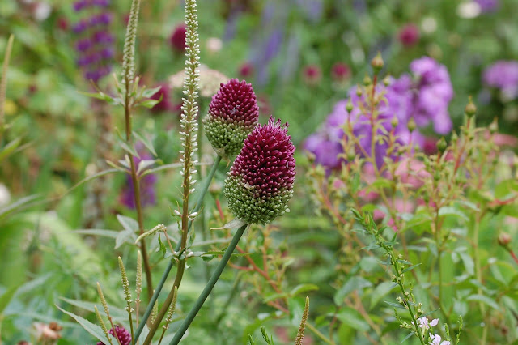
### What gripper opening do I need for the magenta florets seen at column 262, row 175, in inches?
I'd say 0.9 in.

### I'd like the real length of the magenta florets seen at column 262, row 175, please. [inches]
Approximately 1.6 in.

